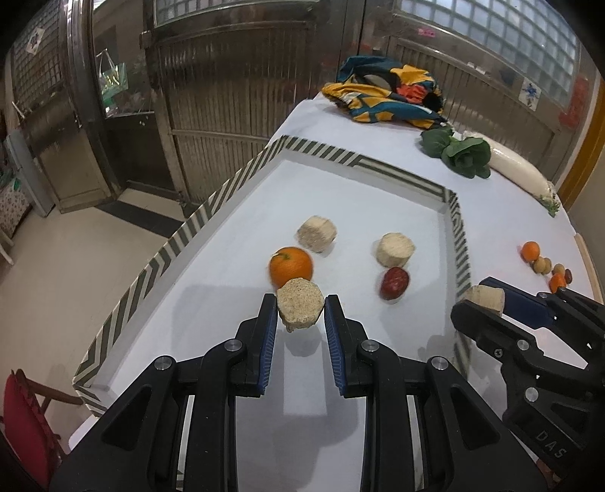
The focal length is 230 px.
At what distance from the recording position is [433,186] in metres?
0.232

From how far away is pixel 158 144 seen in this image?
3.448 ft

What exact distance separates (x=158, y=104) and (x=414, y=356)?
1148 millimetres

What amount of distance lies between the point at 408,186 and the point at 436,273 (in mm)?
110

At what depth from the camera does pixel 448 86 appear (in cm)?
43.3

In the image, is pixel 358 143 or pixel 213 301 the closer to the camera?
pixel 213 301

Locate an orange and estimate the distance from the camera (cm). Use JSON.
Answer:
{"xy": [291, 266], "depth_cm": 15.5}

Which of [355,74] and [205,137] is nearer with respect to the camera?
[355,74]

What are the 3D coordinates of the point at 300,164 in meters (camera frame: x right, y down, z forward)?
(0.002, -0.105, 0.284)

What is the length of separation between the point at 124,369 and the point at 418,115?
61.1 centimetres

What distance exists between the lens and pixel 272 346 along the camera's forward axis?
0.308 feet

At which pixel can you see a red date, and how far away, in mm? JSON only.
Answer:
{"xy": [394, 283], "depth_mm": 166}

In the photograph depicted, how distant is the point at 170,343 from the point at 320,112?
484 mm

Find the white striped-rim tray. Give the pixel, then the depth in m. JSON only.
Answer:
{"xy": [401, 178], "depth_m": 0.245}

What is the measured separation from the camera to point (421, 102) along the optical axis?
0.427m

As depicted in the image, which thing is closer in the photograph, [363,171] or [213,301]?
[213,301]

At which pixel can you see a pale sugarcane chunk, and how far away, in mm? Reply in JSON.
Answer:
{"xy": [301, 309], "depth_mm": 114}

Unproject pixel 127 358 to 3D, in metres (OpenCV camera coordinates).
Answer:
(-0.128, 0.083, 0.124)

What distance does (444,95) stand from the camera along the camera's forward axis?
458 mm

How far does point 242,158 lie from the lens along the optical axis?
0.871m

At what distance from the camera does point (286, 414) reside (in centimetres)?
11.8
